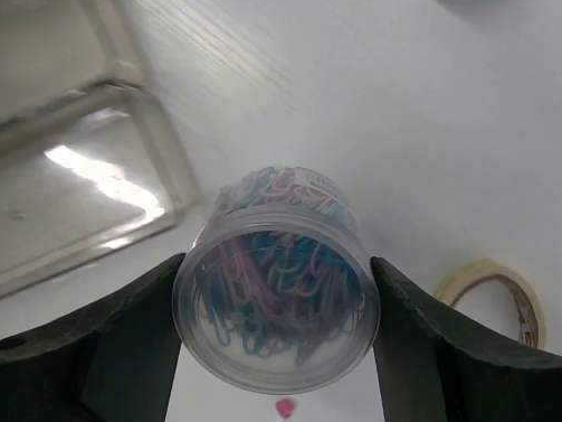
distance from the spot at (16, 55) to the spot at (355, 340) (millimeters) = 238
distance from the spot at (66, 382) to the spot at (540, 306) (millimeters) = 288
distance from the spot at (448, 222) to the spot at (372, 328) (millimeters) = 157
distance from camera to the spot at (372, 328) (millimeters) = 129
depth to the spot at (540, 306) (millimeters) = 275
